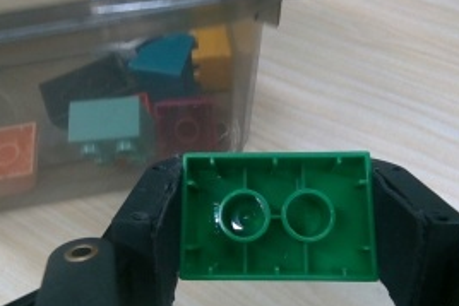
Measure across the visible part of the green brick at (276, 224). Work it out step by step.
Physical span ~ 2.9 cm
Endpoints: (276, 153), (276, 279)
Apparent span = 279 - 153 = 126 px
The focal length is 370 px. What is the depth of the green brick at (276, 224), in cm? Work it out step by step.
Distance from the camera = focal length * physical span / apparent span = 370 * 2.9 / 126 = 8.5 cm
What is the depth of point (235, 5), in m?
0.098
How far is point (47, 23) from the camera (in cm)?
9.3
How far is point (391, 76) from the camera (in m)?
0.249
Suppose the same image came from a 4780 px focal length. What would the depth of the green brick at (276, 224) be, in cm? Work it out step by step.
Distance from the camera = focal length * physical span / apparent span = 4780 * 2.9 / 126 = 110.0 cm
